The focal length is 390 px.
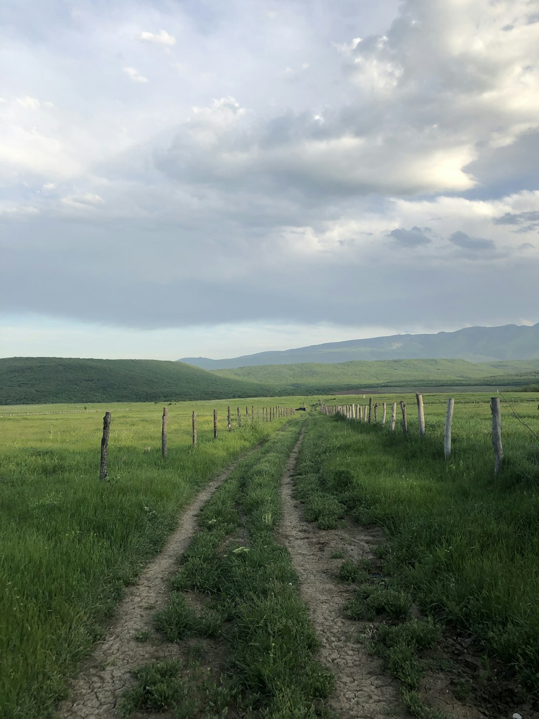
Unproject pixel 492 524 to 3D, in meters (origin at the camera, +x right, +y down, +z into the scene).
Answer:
(4.29, 3.18, 7.51)

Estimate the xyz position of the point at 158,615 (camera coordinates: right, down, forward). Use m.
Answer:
(-1.65, 3.79, 5.77)

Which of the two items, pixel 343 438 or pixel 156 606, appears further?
pixel 343 438

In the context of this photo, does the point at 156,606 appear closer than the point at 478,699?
No

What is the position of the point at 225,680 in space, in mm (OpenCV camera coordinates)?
(-509, 3713, 4516)

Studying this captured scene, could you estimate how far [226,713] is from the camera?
4.00m

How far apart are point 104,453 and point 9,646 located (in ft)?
27.9

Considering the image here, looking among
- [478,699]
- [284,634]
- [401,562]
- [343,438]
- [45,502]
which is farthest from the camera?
[343,438]

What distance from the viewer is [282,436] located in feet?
91.5

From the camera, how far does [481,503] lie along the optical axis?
8828mm

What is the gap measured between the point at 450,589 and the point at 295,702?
10.2 feet

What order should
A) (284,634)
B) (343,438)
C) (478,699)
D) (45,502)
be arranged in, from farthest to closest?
(343,438) → (45,502) → (284,634) → (478,699)

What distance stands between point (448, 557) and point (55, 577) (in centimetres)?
652

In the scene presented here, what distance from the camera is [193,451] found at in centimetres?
1856

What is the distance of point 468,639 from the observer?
5.16 meters

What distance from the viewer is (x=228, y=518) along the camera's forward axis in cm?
1015

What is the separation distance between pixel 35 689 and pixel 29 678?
7.3 inches

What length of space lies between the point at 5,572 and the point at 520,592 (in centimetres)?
765

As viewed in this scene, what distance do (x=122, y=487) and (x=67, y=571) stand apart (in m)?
5.13

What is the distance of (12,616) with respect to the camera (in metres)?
5.19

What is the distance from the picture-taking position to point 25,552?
682cm

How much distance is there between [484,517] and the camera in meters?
8.02

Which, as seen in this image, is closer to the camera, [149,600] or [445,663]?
[445,663]
